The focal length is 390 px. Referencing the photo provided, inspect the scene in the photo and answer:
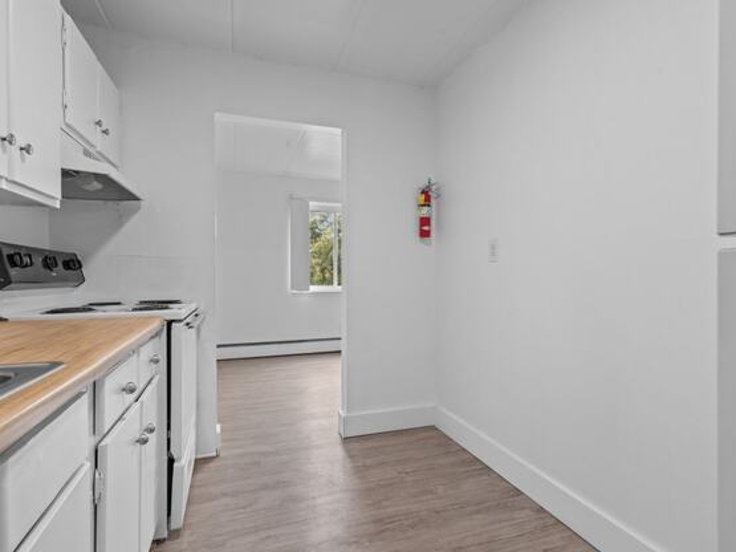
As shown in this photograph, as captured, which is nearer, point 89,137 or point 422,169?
point 89,137

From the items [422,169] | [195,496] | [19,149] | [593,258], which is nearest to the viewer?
[19,149]

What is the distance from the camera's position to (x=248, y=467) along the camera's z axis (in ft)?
7.16

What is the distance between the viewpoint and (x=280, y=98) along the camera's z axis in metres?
2.49

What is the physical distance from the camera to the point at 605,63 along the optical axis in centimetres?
156

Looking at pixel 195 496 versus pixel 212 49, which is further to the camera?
pixel 212 49

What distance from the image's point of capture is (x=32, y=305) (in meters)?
1.75

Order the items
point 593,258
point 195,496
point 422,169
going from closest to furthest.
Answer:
point 593,258
point 195,496
point 422,169

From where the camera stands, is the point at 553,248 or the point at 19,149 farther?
the point at 553,248

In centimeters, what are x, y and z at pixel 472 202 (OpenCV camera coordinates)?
(65, -46, 243)

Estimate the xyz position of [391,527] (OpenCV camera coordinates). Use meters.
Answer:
(0.10, 1.07, 1.67)

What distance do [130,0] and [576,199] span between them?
233cm

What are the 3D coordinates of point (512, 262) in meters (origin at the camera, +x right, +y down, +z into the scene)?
(0.77, -0.08, 2.09)

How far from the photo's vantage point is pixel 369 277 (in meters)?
2.69

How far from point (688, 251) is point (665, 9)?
0.83 metres

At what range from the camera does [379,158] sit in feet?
8.87

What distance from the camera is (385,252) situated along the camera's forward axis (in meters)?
2.73

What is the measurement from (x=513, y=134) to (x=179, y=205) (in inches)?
75.6

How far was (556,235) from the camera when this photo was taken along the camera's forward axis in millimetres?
1805

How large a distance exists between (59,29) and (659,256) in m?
2.31

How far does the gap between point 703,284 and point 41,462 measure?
1.71 meters

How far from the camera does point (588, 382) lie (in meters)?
1.64

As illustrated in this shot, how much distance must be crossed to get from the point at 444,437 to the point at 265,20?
8.89 feet
